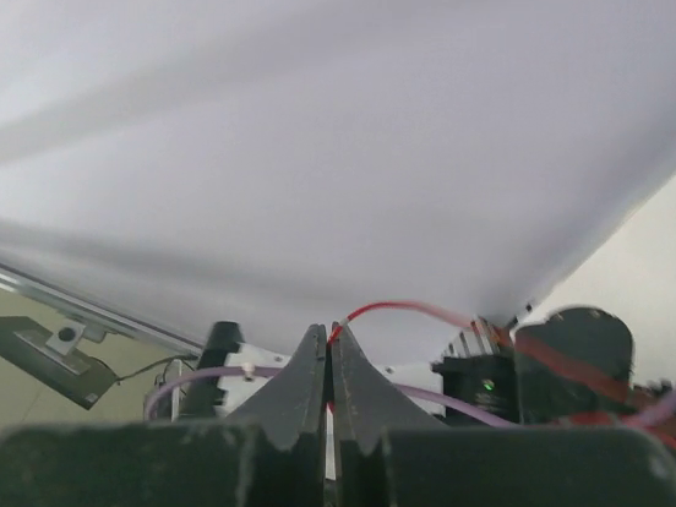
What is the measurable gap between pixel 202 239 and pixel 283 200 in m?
0.138

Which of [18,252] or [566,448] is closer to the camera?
[566,448]

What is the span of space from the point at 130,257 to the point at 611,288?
2.170 feet

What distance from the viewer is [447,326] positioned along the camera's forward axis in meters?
0.801

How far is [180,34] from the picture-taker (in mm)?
555

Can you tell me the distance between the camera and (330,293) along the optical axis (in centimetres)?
76.1

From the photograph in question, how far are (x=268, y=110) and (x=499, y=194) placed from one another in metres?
0.332

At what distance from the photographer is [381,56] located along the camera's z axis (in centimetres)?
57.3

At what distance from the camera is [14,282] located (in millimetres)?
712

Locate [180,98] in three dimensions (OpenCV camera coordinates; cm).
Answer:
(-19.4, -19.1, 59.4)

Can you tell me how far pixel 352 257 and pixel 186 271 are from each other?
0.255 m

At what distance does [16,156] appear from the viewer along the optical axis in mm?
631

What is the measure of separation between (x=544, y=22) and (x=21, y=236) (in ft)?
2.486

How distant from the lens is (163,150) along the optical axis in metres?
0.628

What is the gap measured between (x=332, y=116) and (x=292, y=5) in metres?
0.132

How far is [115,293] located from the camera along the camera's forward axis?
75.5 cm

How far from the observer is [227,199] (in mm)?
668

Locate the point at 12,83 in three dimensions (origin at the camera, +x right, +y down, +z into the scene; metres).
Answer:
(-0.395, -0.206, 0.581)

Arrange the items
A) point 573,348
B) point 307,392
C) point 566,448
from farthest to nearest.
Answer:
1. point 573,348
2. point 307,392
3. point 566,448

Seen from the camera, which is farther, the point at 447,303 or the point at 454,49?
the point at 447,303

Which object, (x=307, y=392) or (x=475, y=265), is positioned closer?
(x=307, y=392)

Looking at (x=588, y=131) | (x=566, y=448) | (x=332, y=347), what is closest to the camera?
(x=566, y=448)

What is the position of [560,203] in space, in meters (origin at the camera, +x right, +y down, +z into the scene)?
(0.314, -0.070, 0.679)
